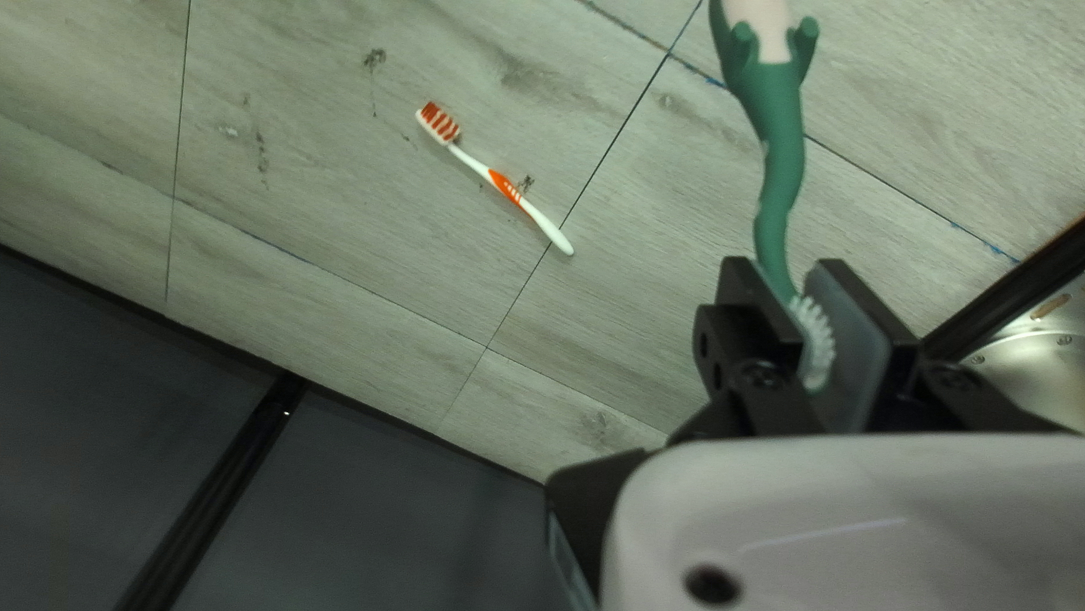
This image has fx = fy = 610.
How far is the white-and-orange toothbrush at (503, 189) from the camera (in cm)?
45.8
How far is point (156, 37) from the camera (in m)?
0.445
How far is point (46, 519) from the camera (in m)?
0.558
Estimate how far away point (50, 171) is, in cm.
54.2
